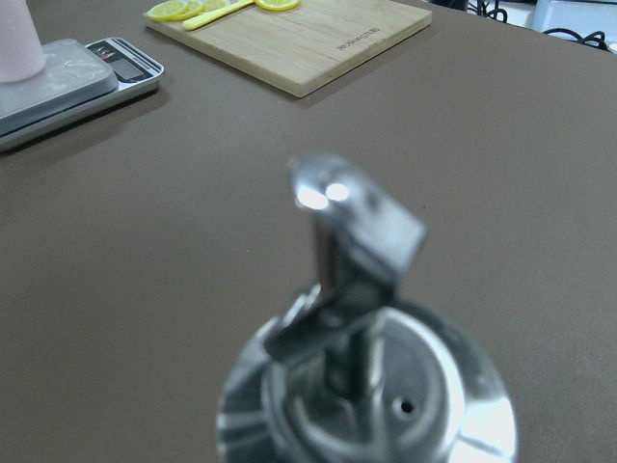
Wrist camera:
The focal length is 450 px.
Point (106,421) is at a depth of 24.5 cm.
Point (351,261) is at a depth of 12.2 cm.
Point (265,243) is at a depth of 33.0 cm.
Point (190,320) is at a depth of 28.7 cm.
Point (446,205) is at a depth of 34.6 cm.
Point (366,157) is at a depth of 39.6 cm.
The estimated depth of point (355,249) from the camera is 12.0 cm.
